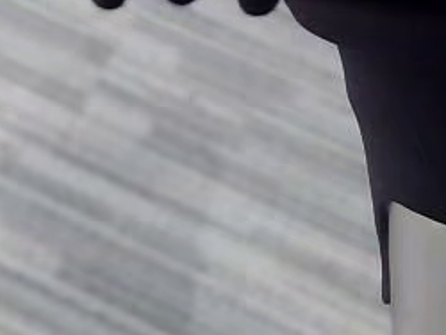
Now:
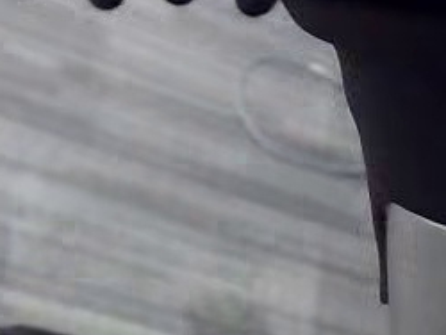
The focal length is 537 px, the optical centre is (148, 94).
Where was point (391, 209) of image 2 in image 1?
on the gripper
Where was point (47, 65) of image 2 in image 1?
[234, 120]
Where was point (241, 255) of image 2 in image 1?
out of view
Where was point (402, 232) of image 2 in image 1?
on the gripper
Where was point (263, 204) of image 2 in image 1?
out of view
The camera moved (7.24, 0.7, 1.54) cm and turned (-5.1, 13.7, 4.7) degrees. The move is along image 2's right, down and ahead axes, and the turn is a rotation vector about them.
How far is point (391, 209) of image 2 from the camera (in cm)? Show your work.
Match in image 1: it moves with the camera, so can't triangulate
Depth by eye ≈ 8.2 cm
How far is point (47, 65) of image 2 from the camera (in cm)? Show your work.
Match in image 1: (234, 120)
Lens distortion: small
With the camera's turn undone = (234, 120) rotated by (5.1, -13.7, -4.7) degrees = (105, 70)
Parallax in x = 105 - 47 = 58 px
Pixels from centre = 105 - 148 = -43 px
Depth = (focal length · move right - pixels from centre · move ahead) / parallax = (537 · 7.24 - (-43) · 1.54) / 58 = (3887.88 - (-66.22)) / 58 = 3954.1 / 58 = 68.2 cm
